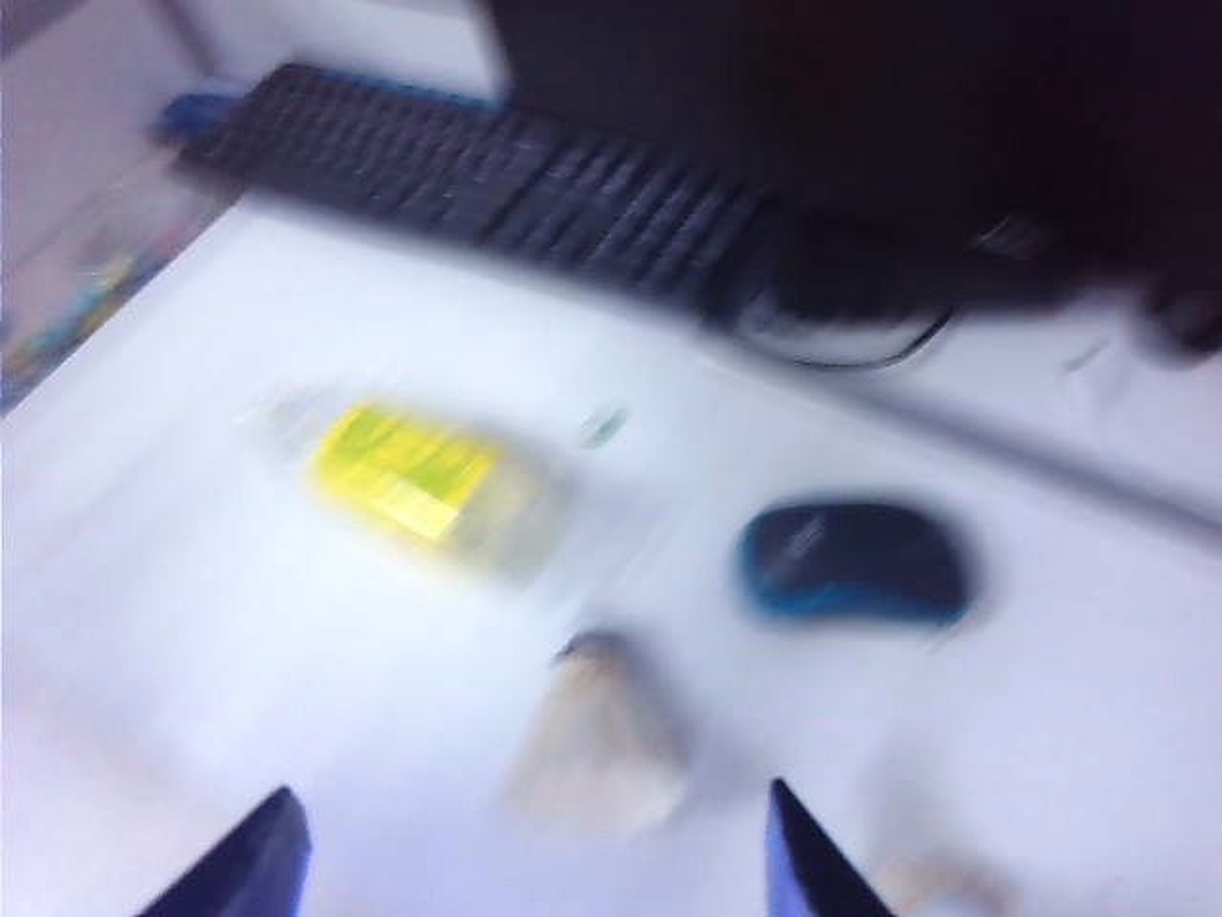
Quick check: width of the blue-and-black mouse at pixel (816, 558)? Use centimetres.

4.6 centimetres

